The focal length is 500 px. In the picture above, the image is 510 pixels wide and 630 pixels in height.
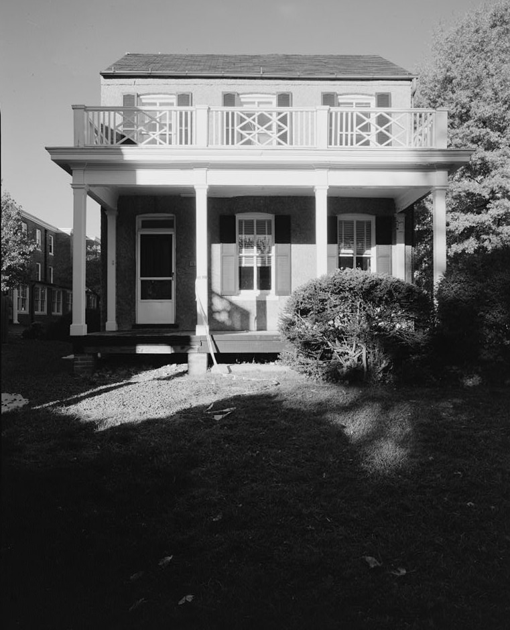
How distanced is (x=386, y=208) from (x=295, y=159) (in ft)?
10.9

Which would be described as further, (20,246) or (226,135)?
(20,246)

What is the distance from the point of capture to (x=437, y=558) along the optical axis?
2.89 m

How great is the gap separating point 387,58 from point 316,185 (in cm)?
683

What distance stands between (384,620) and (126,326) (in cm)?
1028

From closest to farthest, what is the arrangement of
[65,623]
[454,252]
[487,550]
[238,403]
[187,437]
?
[65,623]
[487,550]
[187,437]
[238,403]
[454,252]

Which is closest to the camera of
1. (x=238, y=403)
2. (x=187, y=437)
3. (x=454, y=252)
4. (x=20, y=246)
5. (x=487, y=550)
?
(x=487, y=550)

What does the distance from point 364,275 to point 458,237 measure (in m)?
12.5

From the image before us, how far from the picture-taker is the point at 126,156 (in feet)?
31.6

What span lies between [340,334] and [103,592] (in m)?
5.46

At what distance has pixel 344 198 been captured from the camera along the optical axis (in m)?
12.0

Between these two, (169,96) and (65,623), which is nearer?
(65,623)

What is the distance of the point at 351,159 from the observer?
32.2 ft

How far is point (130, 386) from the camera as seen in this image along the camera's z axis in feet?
25.3

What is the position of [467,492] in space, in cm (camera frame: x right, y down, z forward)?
(159, 133, 374)

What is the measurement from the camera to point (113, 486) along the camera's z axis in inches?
152

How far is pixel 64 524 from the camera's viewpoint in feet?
10.8

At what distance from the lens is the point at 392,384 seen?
7.19m

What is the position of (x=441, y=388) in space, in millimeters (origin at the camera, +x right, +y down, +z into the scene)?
(2613, 1029, 6996)

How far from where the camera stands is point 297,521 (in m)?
3.33

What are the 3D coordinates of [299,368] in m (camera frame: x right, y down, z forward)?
(0.70, 0.84, 7.86)

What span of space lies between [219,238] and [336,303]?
5192 millimetres

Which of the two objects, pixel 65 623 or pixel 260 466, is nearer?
pixel 65 623
